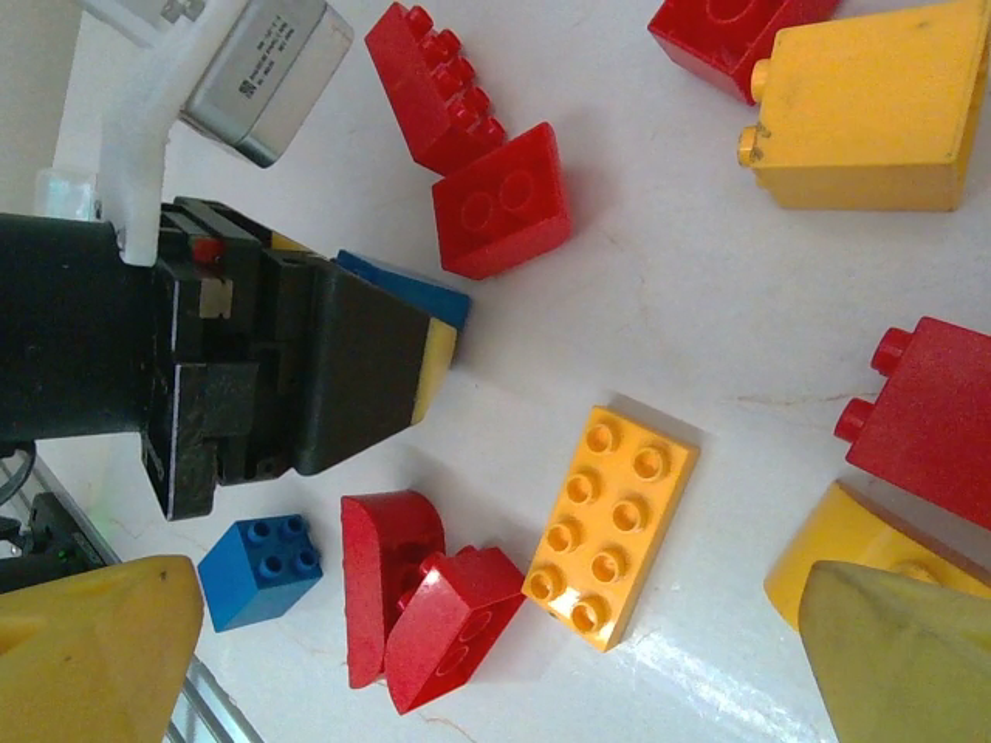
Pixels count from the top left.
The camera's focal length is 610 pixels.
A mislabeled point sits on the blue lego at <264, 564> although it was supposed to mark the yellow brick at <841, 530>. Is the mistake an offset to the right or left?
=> Left
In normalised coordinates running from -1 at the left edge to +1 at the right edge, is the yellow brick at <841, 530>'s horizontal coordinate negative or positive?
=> Positive
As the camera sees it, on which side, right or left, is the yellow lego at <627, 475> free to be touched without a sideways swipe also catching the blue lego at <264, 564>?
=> Right
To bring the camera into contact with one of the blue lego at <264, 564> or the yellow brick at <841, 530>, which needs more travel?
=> The blue lego
